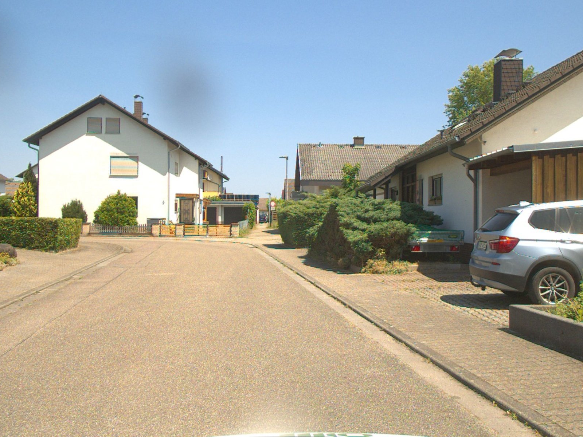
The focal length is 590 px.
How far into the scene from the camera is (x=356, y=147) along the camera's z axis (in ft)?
162

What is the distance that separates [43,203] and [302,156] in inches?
782

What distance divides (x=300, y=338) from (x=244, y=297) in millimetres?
3876

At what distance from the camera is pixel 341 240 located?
57.8 ft

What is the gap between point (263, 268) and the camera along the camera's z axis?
57.0ft

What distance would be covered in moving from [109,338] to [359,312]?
4.09 m

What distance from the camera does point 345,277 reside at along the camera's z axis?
48.5ft

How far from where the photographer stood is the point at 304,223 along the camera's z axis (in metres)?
26.6

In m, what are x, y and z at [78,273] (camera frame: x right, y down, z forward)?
(-5.80, 1.42, 16.06)

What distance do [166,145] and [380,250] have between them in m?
28.9

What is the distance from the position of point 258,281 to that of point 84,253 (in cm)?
1158

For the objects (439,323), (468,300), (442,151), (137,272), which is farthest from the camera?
(442,151)

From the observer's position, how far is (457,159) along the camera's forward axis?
59.7 ft

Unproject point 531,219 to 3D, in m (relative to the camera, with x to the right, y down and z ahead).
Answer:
(4.13, 0.02, 10.09)

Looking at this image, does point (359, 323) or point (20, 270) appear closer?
point (359, 323)

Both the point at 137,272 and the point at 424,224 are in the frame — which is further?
the point at 424,224

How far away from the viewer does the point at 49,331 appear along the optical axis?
8139 mm

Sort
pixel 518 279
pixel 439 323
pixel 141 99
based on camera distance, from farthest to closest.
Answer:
pixel 141 99, pixel 518 279, pixel 439 323

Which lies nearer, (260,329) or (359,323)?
(260,329)

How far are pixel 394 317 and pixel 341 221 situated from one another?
26.9 feet

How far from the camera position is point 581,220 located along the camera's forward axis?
999 cm

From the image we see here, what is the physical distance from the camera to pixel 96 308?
32.5ft

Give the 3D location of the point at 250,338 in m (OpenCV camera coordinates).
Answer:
(-0.52, 1.47, 7.60)
